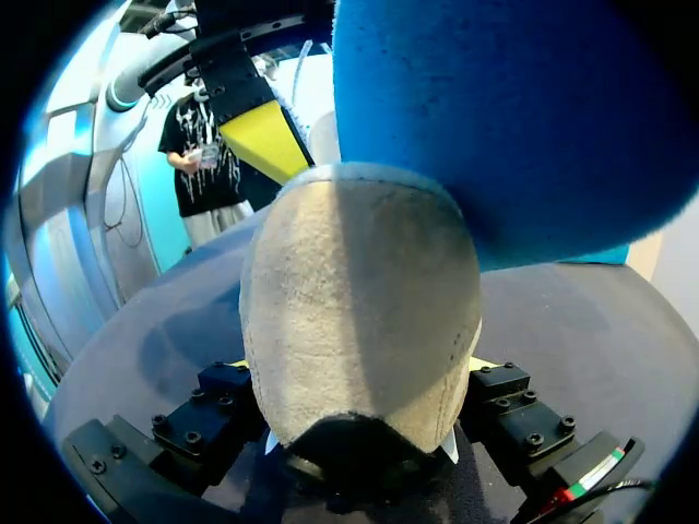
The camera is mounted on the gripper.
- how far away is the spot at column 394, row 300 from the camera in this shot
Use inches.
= 2.0
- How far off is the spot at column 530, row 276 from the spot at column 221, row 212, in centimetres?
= 114.8
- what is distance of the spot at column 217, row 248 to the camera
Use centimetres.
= 36.1
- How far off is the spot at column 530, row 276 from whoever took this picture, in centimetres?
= 24.8
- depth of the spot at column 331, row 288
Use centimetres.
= 5.0
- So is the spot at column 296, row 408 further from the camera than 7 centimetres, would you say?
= no
